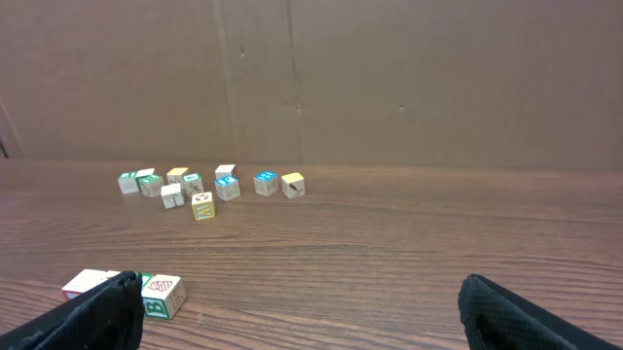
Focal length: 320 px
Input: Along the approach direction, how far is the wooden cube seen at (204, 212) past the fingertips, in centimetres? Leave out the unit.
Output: 34.3
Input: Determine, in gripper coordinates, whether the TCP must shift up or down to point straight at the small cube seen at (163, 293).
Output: down
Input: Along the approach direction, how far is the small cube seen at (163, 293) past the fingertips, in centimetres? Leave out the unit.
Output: 16.2
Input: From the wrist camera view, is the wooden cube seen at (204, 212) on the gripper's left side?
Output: Yes.
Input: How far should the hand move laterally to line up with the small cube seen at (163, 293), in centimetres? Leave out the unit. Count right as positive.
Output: -14.6
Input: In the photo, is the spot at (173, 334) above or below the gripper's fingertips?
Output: Below.
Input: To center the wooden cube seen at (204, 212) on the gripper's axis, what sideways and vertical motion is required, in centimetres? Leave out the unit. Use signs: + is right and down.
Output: -16.2, 18.4
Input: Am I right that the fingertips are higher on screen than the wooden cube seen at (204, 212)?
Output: No.
